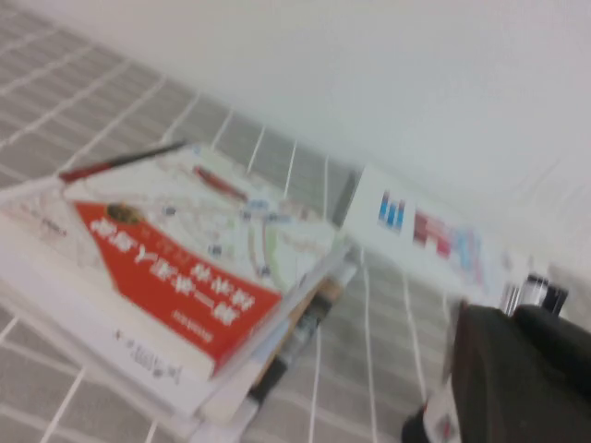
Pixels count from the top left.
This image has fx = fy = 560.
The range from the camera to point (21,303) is 336 mm.
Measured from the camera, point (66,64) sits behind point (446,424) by 303 mm.
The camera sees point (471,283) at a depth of 628 mm.
